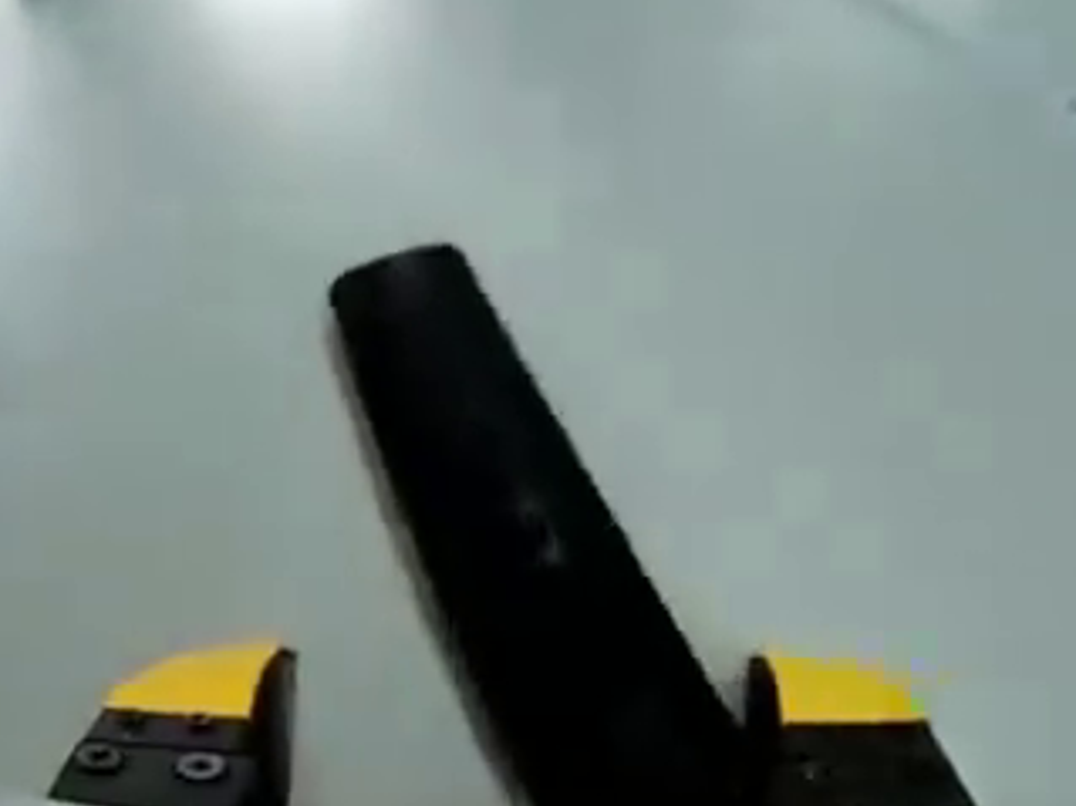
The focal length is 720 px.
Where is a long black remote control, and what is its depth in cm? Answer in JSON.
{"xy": [622, 743], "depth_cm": 10.0}
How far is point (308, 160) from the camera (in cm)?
23.5
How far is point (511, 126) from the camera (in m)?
0.24
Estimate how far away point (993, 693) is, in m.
0.11
